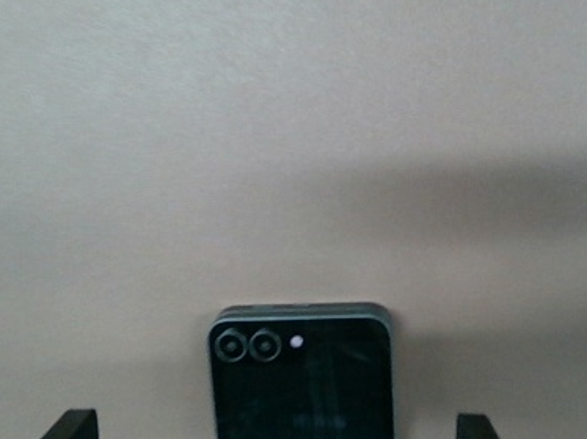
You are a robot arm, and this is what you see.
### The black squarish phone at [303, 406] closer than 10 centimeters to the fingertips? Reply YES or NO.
YES.

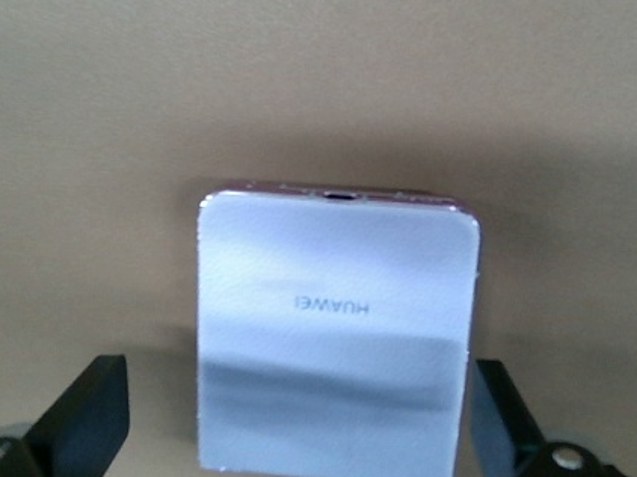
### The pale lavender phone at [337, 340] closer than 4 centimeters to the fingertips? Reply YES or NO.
YES.

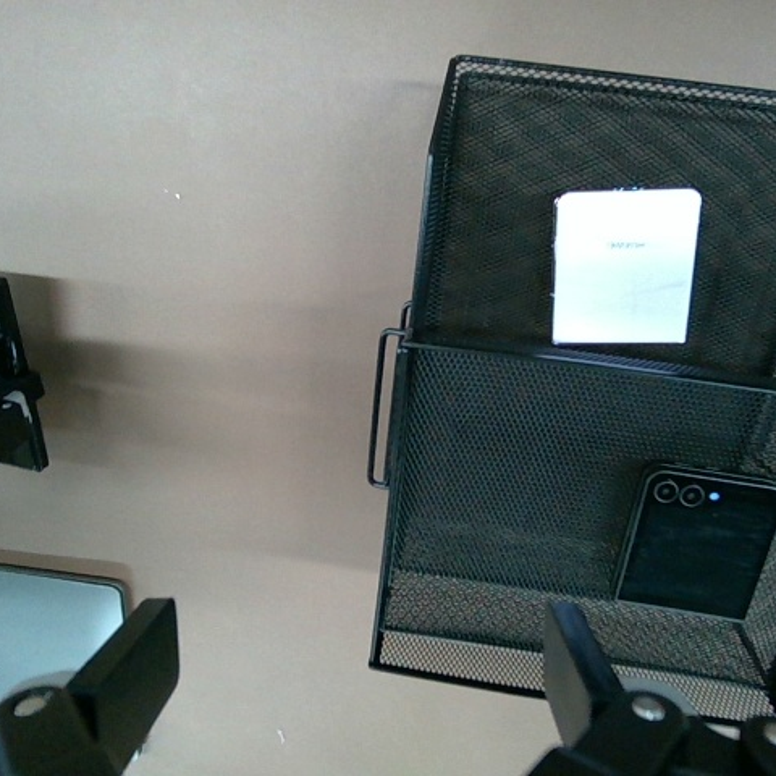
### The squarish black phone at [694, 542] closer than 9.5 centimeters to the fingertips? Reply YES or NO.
NO.

